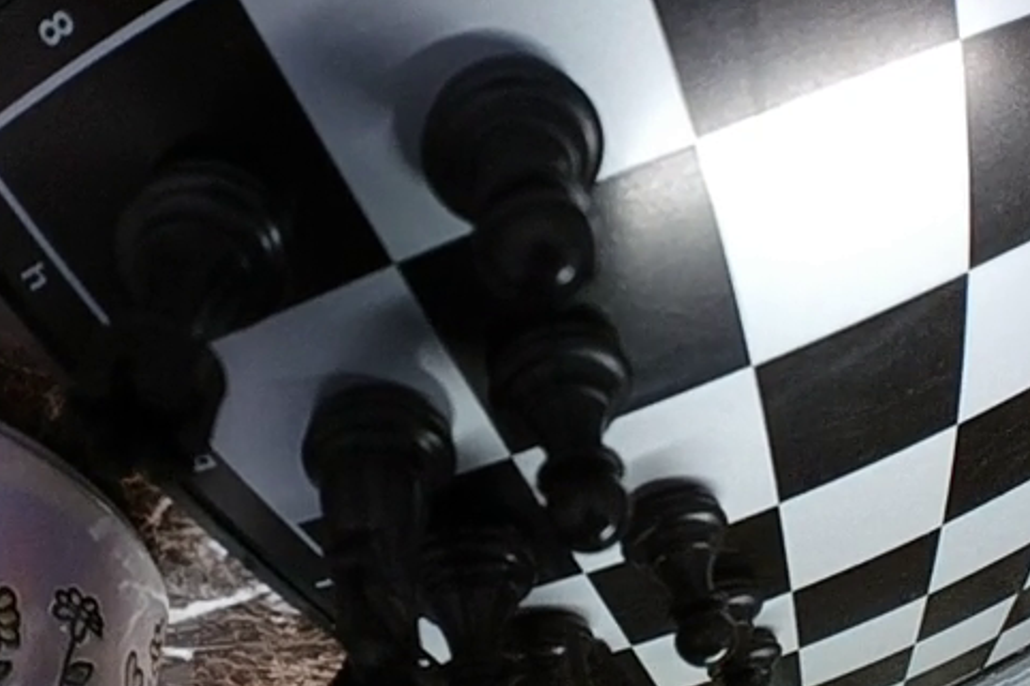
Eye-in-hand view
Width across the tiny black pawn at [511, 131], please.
1.4 cm
